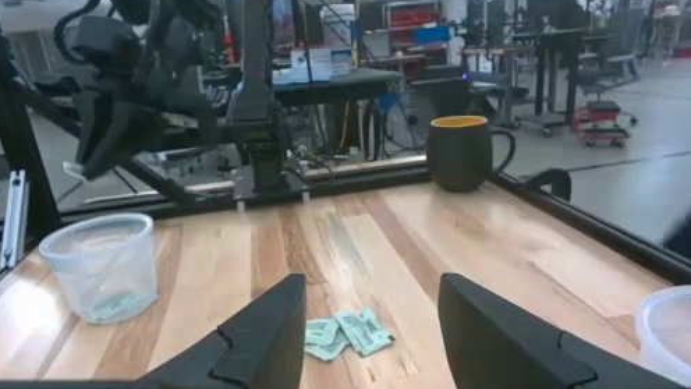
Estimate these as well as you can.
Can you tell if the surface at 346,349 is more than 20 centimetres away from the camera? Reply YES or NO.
YES
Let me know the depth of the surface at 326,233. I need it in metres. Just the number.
0.625
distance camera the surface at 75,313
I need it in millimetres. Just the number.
462
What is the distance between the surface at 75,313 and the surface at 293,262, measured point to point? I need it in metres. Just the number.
0.240
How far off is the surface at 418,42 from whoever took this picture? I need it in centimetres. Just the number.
366.9
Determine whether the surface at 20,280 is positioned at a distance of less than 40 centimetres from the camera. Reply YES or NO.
NO
